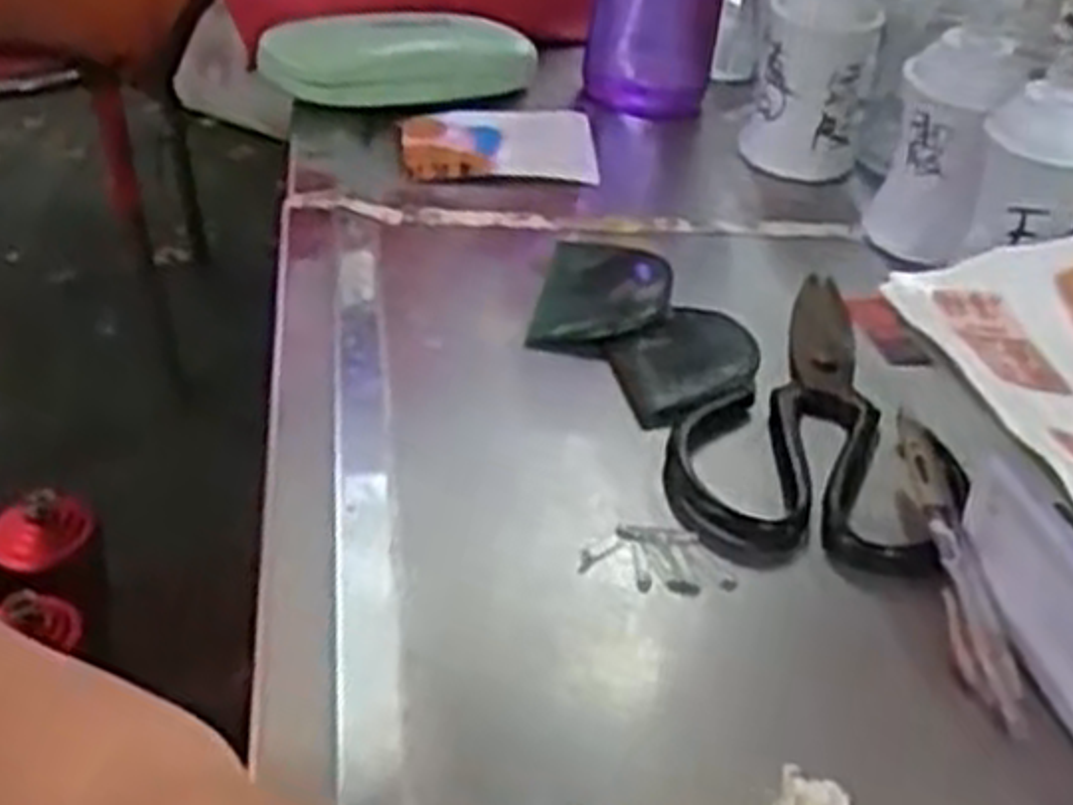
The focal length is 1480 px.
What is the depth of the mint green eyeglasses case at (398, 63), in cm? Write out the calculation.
Opposite edges: (255, 67), (538, 58)
Real size across the line of sight ~ 15.1 cm
Size in the image = sqrt((538 - 255)**2 + (67 - 58)**2) = 283 px
Depth = focal length * real size / size in the image = 1480 * 15.1 / 283 = 79.0 cm
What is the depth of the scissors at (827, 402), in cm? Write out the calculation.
Opposite edges: (829, 278), (831, 559)
Real size across the line of sight ~ 10.9 cm
Size in the image = sqrt((831 - 829)**2 + (559 - 278)**2) = 281 px
Depth = focal length * real size / size in the image = 1480 * 10.9 / 281 = 57.4 cm
